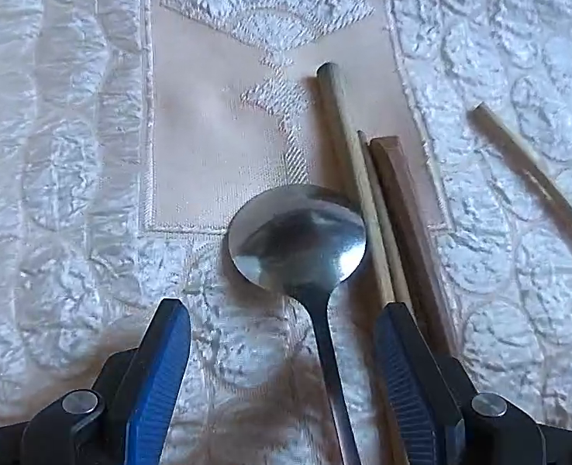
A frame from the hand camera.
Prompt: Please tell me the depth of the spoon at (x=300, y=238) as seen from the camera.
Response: Approximately 14.3 cm

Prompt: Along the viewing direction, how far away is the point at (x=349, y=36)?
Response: Approximately 17.5 cm

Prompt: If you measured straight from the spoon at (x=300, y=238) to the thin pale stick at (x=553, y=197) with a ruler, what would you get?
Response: Approximately 10.5 cm

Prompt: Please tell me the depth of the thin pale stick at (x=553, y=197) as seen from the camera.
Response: Approximately 16.7 cm

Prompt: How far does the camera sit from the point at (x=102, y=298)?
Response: Approximately 13.6 cm

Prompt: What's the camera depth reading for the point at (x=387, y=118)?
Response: Approximately 16.8 cm

